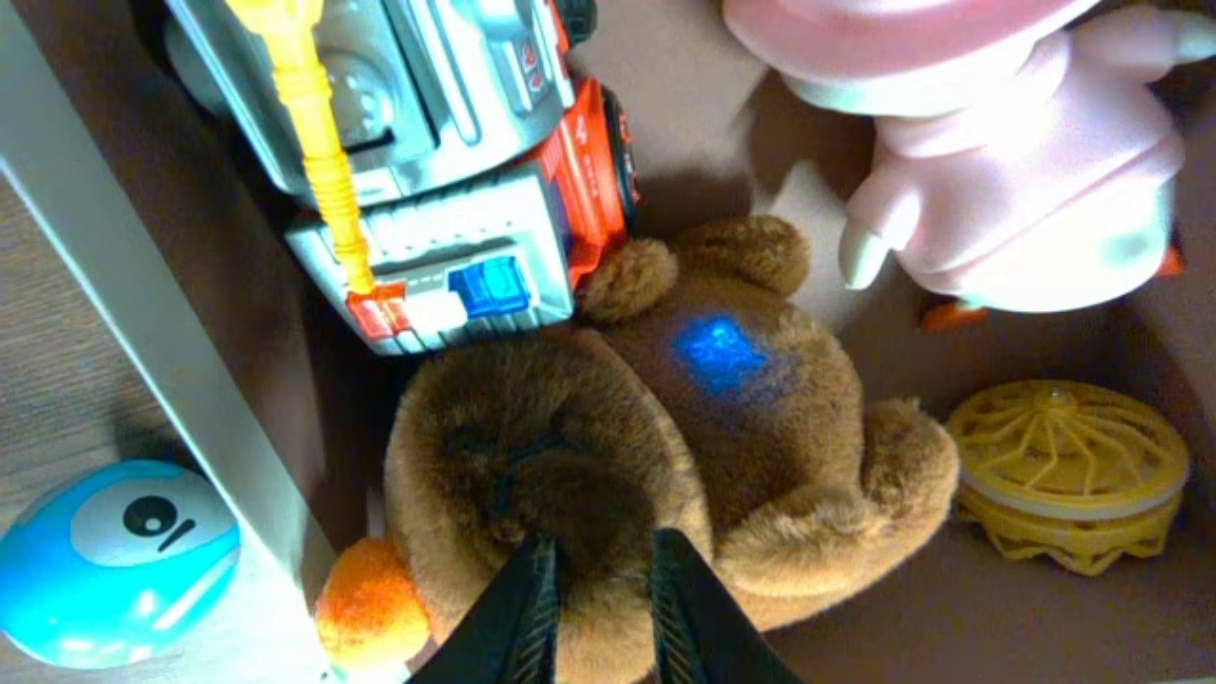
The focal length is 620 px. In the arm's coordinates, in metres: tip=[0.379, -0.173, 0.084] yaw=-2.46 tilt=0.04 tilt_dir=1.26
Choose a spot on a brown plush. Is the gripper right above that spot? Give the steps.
Brown plush: pixel (673, 417)
Where the gripper would land: (604, 561)
Error right in the image ≈ 0.012 m
Error up in the image ≈ 0.011 m
Image right, in the arm's axes = (cos(yaw), sin(yaw)) = (cos(-2.46), sin(-2.46)) = (-0.777, -0.630)
Image up, in the arm's axes = (-sin(yaw), cos(yaw)) = (0.630, -0.777)
Move = error right · image right + error up · image up = 0.012 · (-0.777, -0.630) + 0.011 · (0.630, -0.777) = (-0.002, -0.016) m
Goal = tip + move = (0.379, -0.173) + (-0.002, -0.016) = (0.377, -0.189) m
Distance to move = √((-0.002)² + (-0.016)²) = 0.016 m
Lined up (within 0.02 m)? 0.016 < 0.02, so yes
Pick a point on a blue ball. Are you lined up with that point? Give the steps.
Blue ball: pixel (120, 550)
Where the gripper would land: (604, 561)
Error right in the image ≈ -0.134 m
Error up in the image ≈ -0.056 m
Image right, in the arm's axes = (cos(yaw), sin(yaw)) = (cos(-2.46), sin(-2.46)) = (-0.777, -0.630)
Image up, in the arm's axes = (-sin(yaw), cos(yaw)) = (0.630, -0.777)
Move = error right · image right + error up · image up = -0.134 · (-0.777, -0.630) + (-0.056) · (0.630, -0.777) = (0.069, 0.128) m
Goal = tip + move = (0.379, -0.173) + (0.069, 0.128) = (0.448, -0.045) m
Distance to move = √(0.069² + 0.128²) = 0.145 m
Lined up (within 0.02 m)? 0.145 ≥ 0.02, so no
